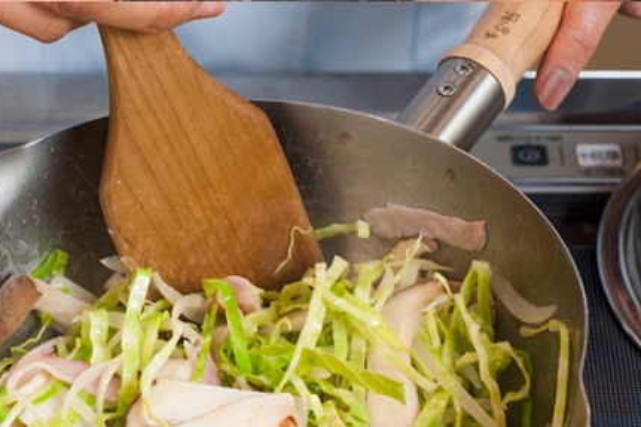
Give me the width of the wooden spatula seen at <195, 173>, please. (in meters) about 0.064 meters
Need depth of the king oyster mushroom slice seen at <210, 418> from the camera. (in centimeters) about 43.2 centimeters
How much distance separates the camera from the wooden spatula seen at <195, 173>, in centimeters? about 46.7 centimeters
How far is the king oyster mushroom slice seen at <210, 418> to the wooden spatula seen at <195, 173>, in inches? about 3.5 inches
